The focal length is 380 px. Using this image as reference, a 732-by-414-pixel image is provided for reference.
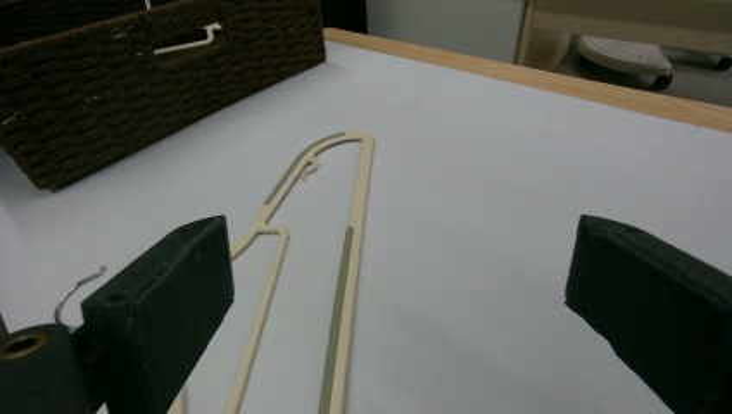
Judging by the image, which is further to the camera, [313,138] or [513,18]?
[513,18]

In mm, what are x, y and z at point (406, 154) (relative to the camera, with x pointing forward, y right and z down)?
(354, 39, -49)

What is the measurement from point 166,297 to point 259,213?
0.251 metres

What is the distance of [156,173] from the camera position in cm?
36.9

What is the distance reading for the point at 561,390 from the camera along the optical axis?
0.622ft

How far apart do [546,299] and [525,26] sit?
4.582ft

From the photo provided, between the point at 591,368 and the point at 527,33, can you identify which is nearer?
the point at 591,368

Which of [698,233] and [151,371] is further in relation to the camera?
[698,233]

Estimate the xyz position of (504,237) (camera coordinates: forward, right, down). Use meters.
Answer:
(0.268, 0.100, 0.022)

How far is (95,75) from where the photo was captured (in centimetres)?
34.3

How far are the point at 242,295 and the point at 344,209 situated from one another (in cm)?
10.3

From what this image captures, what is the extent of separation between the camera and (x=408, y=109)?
1.361ft

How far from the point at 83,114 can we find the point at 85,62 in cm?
4.7

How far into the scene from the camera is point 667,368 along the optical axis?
7.0 cm

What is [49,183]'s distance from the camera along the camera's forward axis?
352mm

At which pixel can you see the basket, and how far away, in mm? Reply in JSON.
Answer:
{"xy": [130, 78], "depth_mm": 365}

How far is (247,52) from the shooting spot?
0.446 metres

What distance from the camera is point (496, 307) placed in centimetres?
22.8
